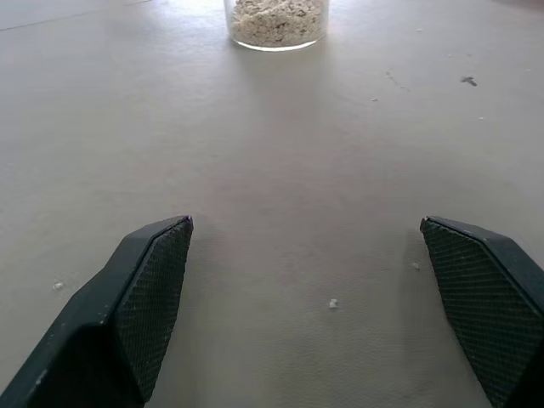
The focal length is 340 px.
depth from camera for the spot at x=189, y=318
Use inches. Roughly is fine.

4 in

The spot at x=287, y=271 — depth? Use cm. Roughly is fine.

10 cm

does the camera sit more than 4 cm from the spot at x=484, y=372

yes

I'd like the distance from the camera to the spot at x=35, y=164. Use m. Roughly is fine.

0.13 m

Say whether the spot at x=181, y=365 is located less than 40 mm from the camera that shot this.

no

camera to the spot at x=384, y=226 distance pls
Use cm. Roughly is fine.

11 cm

